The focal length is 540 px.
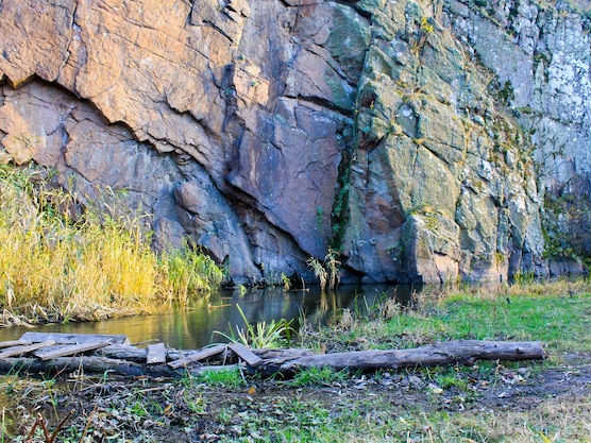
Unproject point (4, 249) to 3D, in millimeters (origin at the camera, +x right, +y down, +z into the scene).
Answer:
(-4371, 415, 8121)

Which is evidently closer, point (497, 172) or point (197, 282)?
point (197, 282)

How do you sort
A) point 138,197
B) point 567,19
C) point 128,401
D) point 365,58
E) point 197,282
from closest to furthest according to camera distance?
point 128,401, point 197,282, point 138,197, point 365,58, point 567,19

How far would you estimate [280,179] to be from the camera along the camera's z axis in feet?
58.4

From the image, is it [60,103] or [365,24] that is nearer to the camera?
[60,103]

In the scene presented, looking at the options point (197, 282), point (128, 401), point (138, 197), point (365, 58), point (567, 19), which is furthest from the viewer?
point (567, 19)

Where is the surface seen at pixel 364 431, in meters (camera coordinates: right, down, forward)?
(0.42, 1.29, 3.32)

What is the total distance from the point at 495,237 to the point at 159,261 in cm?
1187

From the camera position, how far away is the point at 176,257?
43.9 ft

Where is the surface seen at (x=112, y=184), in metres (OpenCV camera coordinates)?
(-5.42, -1.10, 16.01)

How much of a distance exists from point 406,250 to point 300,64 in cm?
757

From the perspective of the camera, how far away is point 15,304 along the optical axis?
327 inches

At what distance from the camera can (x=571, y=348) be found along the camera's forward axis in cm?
520

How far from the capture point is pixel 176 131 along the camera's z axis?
1695cm

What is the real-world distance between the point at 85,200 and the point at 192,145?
372 centimetres

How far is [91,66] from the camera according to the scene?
15.7 metres

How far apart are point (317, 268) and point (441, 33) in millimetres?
10600

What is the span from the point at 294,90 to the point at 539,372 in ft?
50.9

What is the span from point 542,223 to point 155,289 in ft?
53.5

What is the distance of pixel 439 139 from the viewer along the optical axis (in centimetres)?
1853

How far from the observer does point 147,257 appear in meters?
10.9

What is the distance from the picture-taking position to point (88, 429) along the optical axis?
11.3ft

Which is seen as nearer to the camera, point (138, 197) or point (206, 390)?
point (206, 390)
